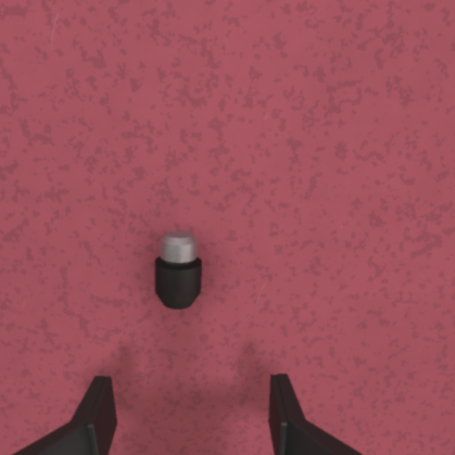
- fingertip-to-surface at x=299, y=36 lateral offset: 0.05m to the right
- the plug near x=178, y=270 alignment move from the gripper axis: 0.01m to the left, then 0.03m up
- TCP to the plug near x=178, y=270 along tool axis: 0.04m
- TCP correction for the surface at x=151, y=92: 0.02m to the left, then 0.11m up
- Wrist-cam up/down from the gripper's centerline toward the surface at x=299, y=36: up
